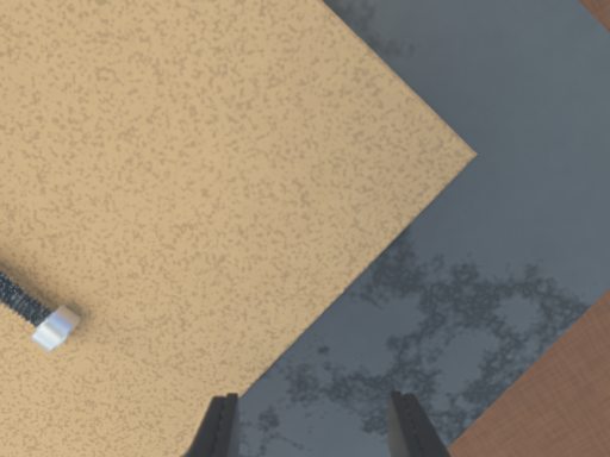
The three-part move needed to put the fingertips on the bolt at (x=39, y=317) is 56 mm to the left, 9 mm up and 21 mm forward.
In the eye-in-hand camera, the up/down gap between the gripper's aim and the point at (x=292, y=281) is 13 mm up.
Considering the point at (x=360, y=169) and the point at (x=533, y=300), the one nearest the gripper tips turns out to be the point at (x=360, y=169).
